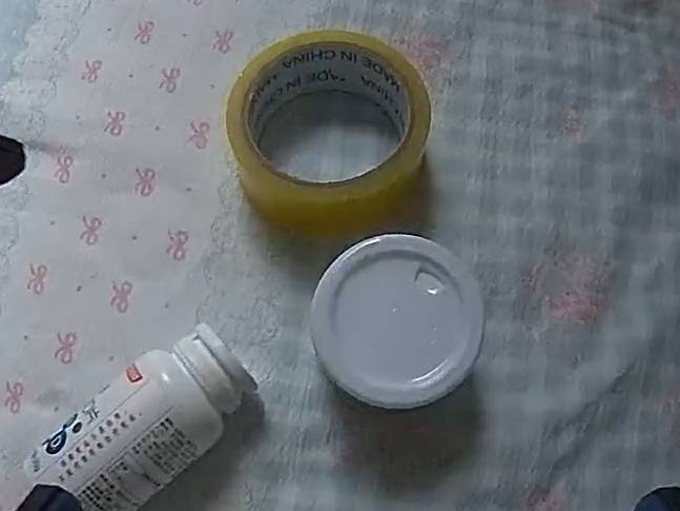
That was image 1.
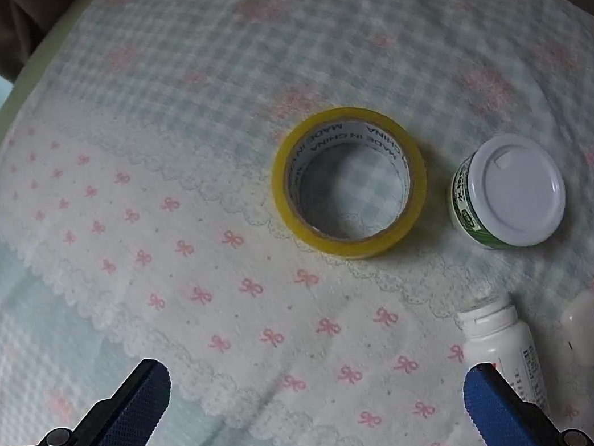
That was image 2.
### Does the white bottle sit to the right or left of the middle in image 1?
Left

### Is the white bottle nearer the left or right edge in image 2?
Right

